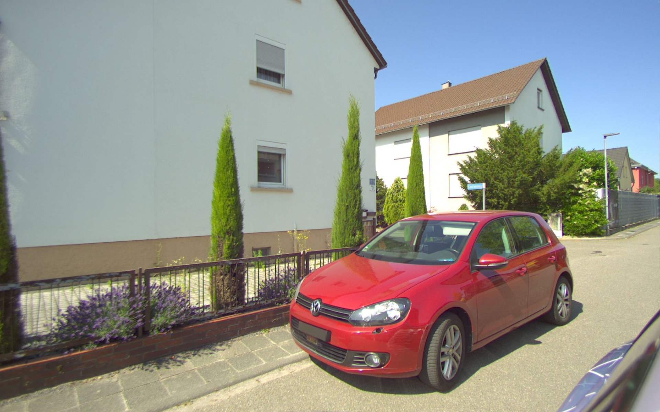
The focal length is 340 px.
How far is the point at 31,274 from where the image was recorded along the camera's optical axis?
5967 mm

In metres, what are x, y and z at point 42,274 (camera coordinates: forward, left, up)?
(6.09, 5.06, -1.25)

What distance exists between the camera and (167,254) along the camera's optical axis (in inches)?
293

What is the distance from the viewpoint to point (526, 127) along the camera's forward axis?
68.9ft

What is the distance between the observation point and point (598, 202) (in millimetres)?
16412

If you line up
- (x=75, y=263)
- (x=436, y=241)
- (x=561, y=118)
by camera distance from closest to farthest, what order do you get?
1. (x=436, y=241)
2. (x=75, y=263)
3. (x=561, y=118)

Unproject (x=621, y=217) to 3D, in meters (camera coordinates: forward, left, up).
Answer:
(19.16, -16.61, -0.84)

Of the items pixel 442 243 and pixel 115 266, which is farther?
pixel 115 266

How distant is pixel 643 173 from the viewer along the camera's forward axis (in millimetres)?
45214

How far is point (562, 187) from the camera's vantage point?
1599 centimetres

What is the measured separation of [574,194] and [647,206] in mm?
15821

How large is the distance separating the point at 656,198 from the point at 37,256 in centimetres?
4145

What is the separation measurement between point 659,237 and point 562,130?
1291cm

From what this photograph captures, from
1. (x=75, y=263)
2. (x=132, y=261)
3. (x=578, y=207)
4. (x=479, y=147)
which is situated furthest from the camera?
(x=479, y=147)

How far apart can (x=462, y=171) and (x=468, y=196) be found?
11.4 feet

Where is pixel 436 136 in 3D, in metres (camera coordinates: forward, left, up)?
(23.30, -7.54, 4.32)

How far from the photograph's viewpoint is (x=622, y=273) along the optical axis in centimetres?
758

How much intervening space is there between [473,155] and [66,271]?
2094 cm

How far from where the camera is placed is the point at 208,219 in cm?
801

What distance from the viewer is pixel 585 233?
54.0ft

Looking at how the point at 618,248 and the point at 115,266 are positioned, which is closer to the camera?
the point at 115,266

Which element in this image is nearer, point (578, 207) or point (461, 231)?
point (461, 231)

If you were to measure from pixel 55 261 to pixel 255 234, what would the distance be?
4086 millimetres
